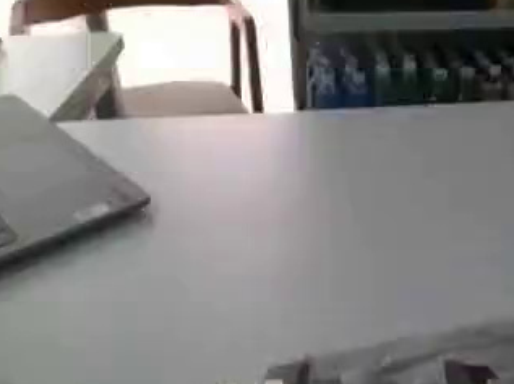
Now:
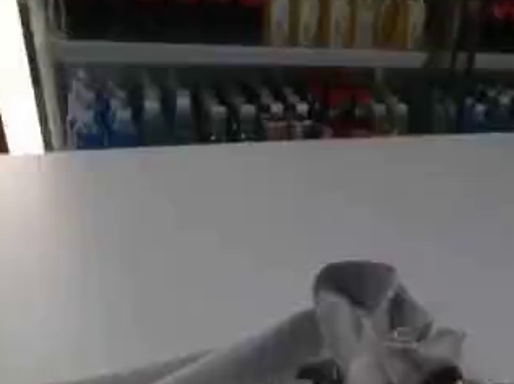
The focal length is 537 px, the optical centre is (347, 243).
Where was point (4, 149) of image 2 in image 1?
[259, 110]
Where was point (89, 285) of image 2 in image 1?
[449, 207]
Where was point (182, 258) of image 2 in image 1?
[510, 191]
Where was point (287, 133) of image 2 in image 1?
[503, 95]
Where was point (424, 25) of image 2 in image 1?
out of view
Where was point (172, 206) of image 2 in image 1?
[485, 152]
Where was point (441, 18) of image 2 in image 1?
out of view
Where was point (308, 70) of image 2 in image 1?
out of view
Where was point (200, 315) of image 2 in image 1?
out of view
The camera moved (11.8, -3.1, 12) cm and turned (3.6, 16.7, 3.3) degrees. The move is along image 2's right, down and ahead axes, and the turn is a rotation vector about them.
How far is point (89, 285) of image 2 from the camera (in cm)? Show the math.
In image 1: (449, 207)
Lens distortion: small
Without the rotation = (449, 207) rotated by (-3.6, -16.7, -3.3) degrees = (290, 240)
Shift in x = 290 − 89 = 201 px
Pixels from centre = 290 − 347 = -57 px
Depth = (focal length × move right − pixels from centre × move ahead) / shift = (537 × 11.8 − (-57) × 12) / 201 = (6336.6 − (-684)) / 201 = 7020.6 / 201 = 34.9 cm
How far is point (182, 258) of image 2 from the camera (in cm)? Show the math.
In image 1: (510, 191)
Lens distortion: small
Without the rotation = (510, 191) rotated by (-3.6, -16.7, -3.3) degrees = (346, 222)
Shift in x = 346 − 182 = 164 px
Pixels from centre = 346 − 347 = -1 px
Depth = (focal length × move right − pixels from centre × move ahead) / shift = (537 × 11.8 − (-1) × 12) / 164 = (6336.6 − (-12)) / 164 = 6348.6 / 164 = 38.7 cm
